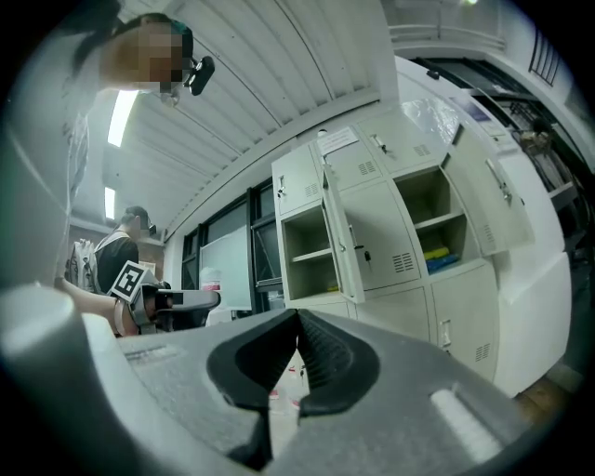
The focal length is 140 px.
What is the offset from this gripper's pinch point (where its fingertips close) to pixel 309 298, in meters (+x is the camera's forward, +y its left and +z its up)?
(0.489, -0.048, -0.222)

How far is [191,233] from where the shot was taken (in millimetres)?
3084

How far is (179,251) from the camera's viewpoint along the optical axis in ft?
9.657

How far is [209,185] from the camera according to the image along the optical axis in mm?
2192

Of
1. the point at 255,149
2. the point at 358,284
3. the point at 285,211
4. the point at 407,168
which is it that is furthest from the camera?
the point at 255,149

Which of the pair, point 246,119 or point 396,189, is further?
point 246,119

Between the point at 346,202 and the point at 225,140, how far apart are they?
1946mm

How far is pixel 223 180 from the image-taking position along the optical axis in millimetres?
2018

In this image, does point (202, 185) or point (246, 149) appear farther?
point (202, 185)

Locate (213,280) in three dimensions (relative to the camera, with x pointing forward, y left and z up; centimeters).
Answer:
(133.5, 93.9, -46.2)

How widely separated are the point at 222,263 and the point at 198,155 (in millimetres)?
1751

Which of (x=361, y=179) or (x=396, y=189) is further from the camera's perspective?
(x=361, y=179)

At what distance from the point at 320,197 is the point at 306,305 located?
0.519 meters

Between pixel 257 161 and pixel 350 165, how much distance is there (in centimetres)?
158.0

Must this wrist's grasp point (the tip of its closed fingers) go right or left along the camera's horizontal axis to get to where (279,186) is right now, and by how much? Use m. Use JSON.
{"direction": "left", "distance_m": 0.123}

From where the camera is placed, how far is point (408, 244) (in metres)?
0.452

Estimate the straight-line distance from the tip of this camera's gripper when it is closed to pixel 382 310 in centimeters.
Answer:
51.5

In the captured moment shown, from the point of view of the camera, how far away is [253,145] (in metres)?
1.747

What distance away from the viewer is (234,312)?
5.832ft

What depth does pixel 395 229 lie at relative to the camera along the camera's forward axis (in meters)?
0.487

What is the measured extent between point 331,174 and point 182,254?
411.8 cm

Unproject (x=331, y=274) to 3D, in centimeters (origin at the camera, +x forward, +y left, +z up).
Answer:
(96.8, -22.5, -26.6)

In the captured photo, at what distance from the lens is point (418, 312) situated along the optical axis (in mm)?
381

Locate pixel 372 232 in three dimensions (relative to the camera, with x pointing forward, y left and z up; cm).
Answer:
(52.8, -29.3, 2.0)

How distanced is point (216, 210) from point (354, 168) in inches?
107.95

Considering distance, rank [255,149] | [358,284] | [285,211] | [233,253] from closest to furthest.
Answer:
1. [358,284]
2. [285,211]
3. [255,149]
4. [233,253]

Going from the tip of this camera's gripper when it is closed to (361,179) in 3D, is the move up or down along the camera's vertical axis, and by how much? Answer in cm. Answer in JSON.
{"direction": "up", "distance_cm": 32.4}
